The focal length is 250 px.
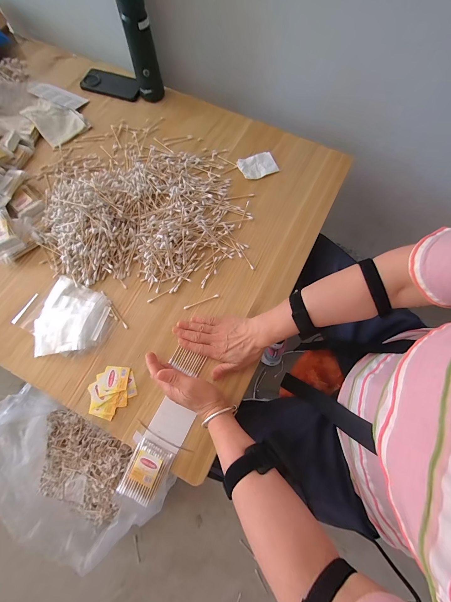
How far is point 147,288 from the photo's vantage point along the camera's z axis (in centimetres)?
48.9

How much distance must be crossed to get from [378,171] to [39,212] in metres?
0.80

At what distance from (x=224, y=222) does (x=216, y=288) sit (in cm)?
14.3

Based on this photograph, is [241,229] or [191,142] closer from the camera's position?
[241,229]

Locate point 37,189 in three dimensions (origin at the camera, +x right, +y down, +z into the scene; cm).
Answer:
(-42.0, -24.9, 55.6)

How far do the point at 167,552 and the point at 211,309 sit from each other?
0.87 metres

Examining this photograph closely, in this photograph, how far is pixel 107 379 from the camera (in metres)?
0.44

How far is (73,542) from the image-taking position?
2.341 feet

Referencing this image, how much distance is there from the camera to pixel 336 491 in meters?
0.36

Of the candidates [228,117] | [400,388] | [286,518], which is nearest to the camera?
[400,388]

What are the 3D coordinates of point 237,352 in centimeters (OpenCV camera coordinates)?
(2.1, 8.7, 42.1)

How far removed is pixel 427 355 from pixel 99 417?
1.523 ft

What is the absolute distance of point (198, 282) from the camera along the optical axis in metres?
0.49

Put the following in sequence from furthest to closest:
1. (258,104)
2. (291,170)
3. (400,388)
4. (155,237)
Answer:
(258,104)
(291,170)
(155,237)
(400,388)

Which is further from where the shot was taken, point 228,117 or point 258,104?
point 258,104

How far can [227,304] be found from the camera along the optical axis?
47.8 centimetres

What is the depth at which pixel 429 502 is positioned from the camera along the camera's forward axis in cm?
18.3

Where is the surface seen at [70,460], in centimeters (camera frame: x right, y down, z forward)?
(-47.2, 48.3, 75.7)

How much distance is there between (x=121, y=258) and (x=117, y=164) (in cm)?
24.8

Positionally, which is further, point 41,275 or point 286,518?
point 41,275

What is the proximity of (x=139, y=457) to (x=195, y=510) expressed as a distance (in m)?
0.61

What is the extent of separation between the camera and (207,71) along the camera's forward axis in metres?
0.71

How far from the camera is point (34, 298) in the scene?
0.48m
